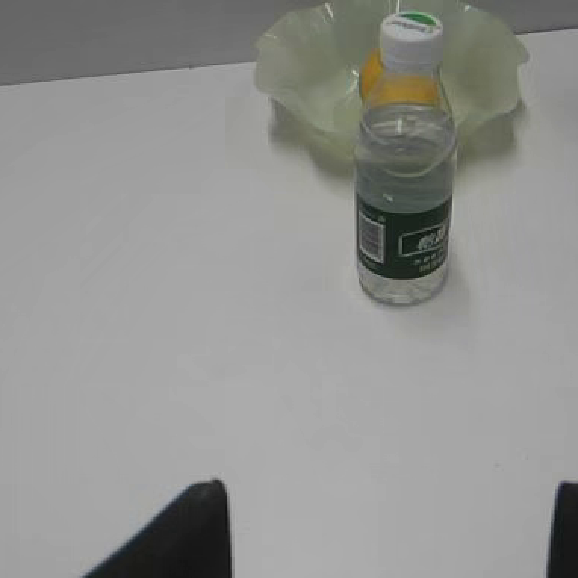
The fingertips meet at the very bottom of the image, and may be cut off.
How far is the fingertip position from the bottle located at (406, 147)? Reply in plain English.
12.0 inches from the fingertips.
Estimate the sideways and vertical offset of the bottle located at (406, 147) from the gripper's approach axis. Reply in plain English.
You'd move 0.5 inches right and 1.1 inches up.
